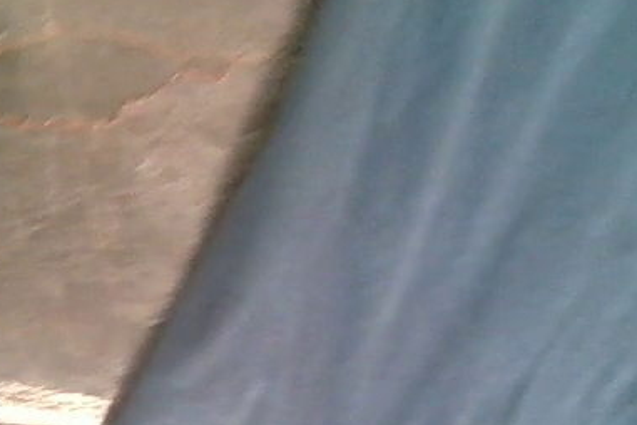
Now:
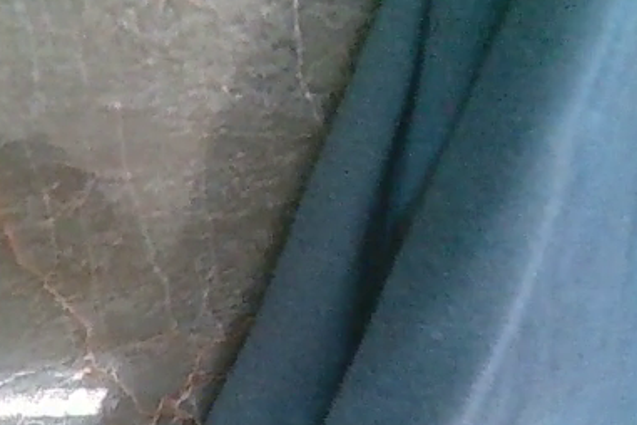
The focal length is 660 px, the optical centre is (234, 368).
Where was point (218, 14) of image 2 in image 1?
out of view
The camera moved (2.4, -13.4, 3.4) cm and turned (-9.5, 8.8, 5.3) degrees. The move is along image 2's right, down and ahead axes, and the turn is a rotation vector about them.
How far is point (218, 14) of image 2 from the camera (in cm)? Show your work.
Same point in image 1: out of view, so can't triangulate
Depth by eye ~ 7.3 cm
